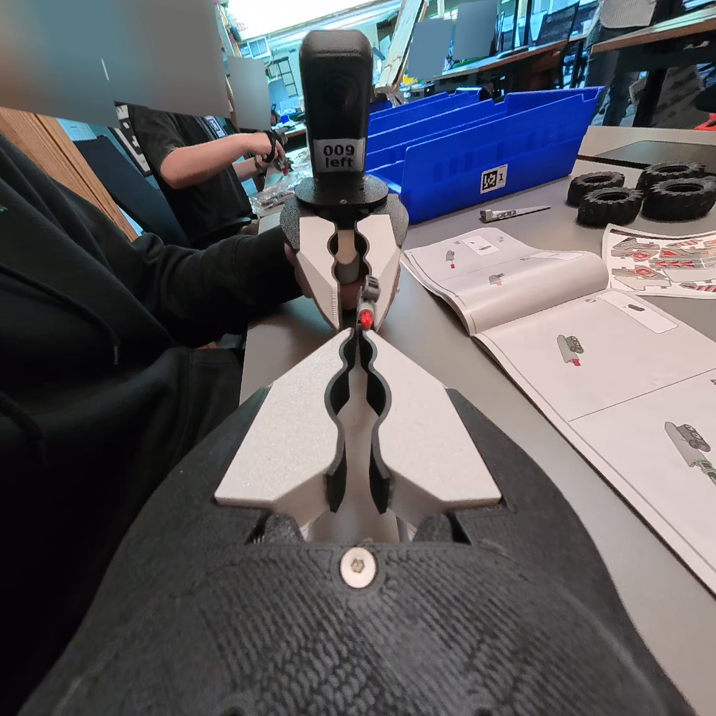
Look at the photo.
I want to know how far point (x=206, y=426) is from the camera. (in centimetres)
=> 25.6 centimetres
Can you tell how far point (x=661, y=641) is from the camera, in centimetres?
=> 11.1 centimetres
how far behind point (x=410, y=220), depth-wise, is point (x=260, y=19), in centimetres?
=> 394.7 centimetres
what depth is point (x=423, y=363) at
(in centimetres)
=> 24.4 centimetres
